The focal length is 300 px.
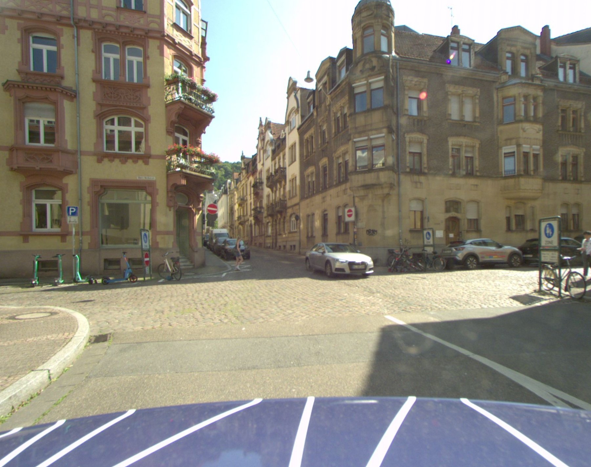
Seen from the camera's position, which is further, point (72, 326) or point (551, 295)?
point (551, 295)

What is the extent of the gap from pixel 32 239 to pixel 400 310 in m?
15.9

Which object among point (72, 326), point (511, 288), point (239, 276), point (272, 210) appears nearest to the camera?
point (72, 326)

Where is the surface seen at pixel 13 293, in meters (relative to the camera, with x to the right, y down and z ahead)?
(-9.73, 2.10, 10.85)

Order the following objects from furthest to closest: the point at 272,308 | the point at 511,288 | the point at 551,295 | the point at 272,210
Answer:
the point at 272,210
the point at 511,288
the point at 551,295
the point at 272,308

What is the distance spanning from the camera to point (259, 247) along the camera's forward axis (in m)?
43.1

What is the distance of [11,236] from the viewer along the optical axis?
13.8 m

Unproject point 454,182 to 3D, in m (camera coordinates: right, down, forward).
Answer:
(9.90, -3.12, 18.05)

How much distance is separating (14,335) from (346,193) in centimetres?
1703

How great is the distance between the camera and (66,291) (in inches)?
437

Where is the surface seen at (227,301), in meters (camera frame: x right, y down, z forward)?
(-1.84, 1.90, 8.33)

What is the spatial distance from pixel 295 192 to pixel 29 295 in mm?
21986

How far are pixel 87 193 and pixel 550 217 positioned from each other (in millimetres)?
27221

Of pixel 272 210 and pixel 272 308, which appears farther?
pixel 272 210

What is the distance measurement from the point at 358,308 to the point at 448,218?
45.0ft

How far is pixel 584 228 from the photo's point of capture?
64.8ft

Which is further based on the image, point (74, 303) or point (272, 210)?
point (272, 210)

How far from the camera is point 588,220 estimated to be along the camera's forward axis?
19.8m

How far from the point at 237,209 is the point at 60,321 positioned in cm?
5948

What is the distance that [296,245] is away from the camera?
29.4 m

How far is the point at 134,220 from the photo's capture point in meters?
20.4

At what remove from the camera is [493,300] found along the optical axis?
767cm

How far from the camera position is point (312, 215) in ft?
83.1
